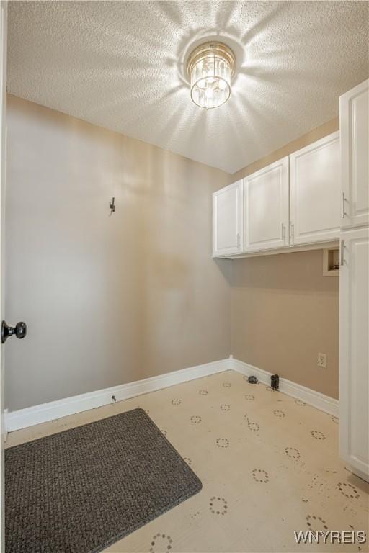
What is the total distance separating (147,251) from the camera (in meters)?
2.29

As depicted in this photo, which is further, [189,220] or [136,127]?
[189,220]

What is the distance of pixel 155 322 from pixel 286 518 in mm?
1618

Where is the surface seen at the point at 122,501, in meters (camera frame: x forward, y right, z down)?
(1.15, -0.31, 1.13)

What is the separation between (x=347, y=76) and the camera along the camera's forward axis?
1.52m

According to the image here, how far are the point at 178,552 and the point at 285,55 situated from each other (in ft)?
8.52

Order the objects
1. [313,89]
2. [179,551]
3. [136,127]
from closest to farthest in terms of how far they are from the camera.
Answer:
1. [179,551]
2. [313,89]
3. [136,127]

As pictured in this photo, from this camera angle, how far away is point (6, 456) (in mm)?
1434

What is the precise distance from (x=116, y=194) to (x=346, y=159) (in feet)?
5.76

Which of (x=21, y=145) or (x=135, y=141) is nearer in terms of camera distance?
(x=21, y=145)

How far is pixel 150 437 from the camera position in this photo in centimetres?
162

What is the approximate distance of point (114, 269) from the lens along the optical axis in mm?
2107

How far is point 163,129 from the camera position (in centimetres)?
207

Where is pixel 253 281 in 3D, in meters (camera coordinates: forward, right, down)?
(2.62, 0.79, 0.06)

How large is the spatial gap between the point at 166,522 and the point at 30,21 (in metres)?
2.61

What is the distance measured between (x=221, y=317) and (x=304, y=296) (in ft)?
3.34

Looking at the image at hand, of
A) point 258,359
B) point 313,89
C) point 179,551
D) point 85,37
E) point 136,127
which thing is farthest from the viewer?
point 258,359

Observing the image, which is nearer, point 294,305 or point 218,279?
point 294,305

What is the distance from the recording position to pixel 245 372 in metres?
2.66

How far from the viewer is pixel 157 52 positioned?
1.38 m

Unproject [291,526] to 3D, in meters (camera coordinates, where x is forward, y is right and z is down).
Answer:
(1.04, 0.49, 1.14)

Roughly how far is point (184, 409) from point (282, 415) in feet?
2.64

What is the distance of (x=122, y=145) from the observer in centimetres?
216
